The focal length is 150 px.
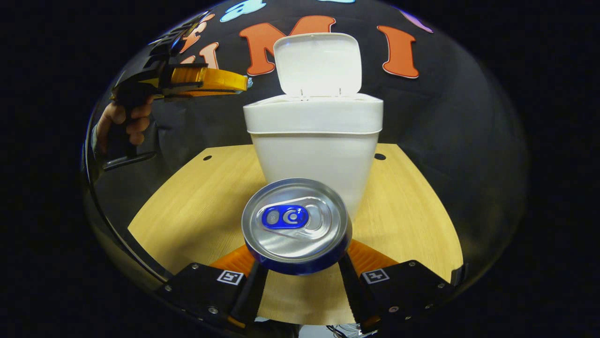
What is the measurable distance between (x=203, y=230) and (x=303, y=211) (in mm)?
426

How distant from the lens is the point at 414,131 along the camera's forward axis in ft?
1.425

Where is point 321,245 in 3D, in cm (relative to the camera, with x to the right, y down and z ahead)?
(1.3, 5.0, 8.1)

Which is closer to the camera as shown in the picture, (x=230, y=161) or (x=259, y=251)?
(x=259, y=251)

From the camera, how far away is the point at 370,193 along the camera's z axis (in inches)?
15.53

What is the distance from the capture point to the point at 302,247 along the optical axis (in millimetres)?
82

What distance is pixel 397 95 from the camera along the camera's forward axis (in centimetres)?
36.6

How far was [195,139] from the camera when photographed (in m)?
0.598

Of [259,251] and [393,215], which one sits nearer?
[259,251]

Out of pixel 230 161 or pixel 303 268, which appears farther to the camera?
pixel 230 161

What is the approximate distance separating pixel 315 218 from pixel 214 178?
1.877ft

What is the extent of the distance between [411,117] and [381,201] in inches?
14.49

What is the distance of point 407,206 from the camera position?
338 mm

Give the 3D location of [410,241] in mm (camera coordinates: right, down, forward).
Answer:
(264, 186, 251)

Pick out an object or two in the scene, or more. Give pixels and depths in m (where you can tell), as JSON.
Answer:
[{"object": "raised lid", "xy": [318, 61]}, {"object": "light wooden table", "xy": [197, 197], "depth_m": 0.463}, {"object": "pop can", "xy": [295, 225], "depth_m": 0.089}]

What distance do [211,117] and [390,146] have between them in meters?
0.786

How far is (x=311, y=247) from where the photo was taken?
81mm

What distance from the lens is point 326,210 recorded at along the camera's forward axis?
9.6 centimetres
